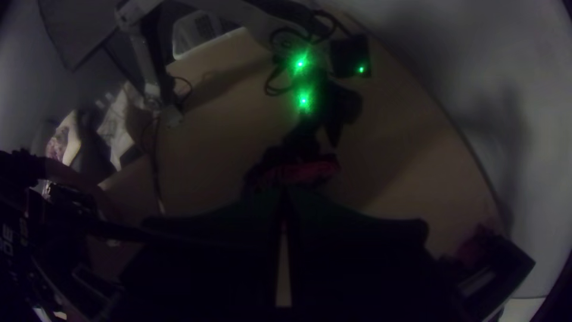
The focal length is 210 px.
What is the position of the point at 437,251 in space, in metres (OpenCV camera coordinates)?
(0.321, 0.245, 0.296)

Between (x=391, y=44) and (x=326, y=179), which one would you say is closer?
(x=326, y=179)

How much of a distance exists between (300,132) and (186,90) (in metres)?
0.45

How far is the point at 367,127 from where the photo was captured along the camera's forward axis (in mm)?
449

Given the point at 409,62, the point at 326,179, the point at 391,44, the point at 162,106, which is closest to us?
the point at 326,179

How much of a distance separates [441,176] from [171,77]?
2.352ft

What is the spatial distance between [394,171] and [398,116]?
145 millimetres

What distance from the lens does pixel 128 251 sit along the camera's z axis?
0.35 metres

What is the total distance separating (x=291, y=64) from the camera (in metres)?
0.27

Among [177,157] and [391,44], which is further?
[391,44]

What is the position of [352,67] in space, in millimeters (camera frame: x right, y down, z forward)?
(89, -94, 257)

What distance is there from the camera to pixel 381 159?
0.41 meters

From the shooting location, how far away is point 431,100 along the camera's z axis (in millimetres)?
465

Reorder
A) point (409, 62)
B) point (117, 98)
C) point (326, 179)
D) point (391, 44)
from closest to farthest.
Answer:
point (326, 179) < point (409, 62) < point (391, 44) < point (117, 98)

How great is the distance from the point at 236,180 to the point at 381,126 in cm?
35.2

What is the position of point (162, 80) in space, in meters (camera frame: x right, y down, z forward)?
(-0.303, -0.139, 0.422)

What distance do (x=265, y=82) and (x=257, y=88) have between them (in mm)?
26

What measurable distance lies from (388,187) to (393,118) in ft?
0.57

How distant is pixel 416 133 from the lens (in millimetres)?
428

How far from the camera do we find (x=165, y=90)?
1.463 ft

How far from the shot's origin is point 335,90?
0.29m

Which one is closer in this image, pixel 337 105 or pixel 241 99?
pixel 337 105

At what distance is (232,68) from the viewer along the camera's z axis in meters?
0.59
